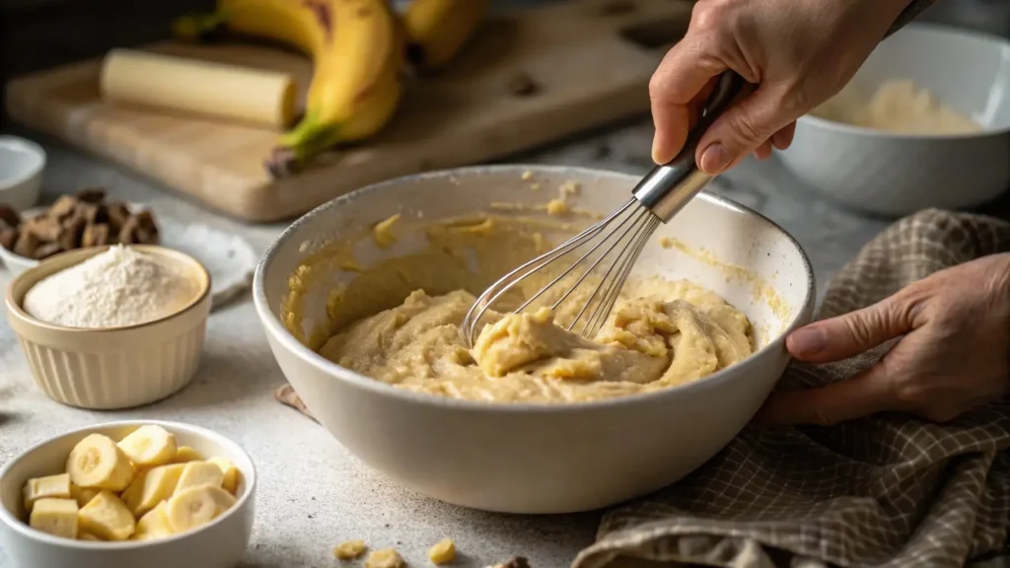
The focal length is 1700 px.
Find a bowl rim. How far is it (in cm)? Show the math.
Pixel: (499, 406)
Endpoints: (252, 297), (810, 306)
Apparent size = √((810 - 252)² + (306 - 297)²) = 558 px
Actual size ≈ 23.9 cm
Depth = focal length × actual size / apparent size = 1700 × 23.9 / 558 = 72.8 cm
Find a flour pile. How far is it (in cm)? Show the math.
Pixel: (110, 291)
Endpoints: (26, 301), (195, 283)
Apparent size = √((195 - 26)² + (301 - 283)²) = 170 px
Actual size ≈ 8.8 cm
Depth = focal length × actual size / apparent size = 1700 × 8.8 / 170 = 88.0 cm
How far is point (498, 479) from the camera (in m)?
0.731
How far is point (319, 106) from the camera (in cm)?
115.0
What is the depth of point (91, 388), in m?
0.873
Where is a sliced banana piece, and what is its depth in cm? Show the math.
Pixel: (99, 463)
Endpoints: (70, 453), (133, 476)
Apparent size = √((133 - 70)² + (476 - 453)²) = 67 px
Actual size ≈ 3.0 cm
Depth = focal length × actual size / apparent size = 1700 × 3.0 / 67 = 76.1 cm
